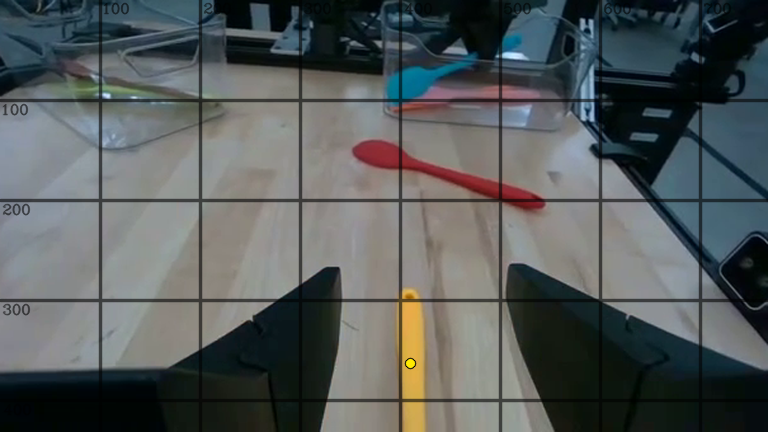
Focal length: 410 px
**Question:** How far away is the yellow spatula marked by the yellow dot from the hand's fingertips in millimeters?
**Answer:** 146 millimeters.

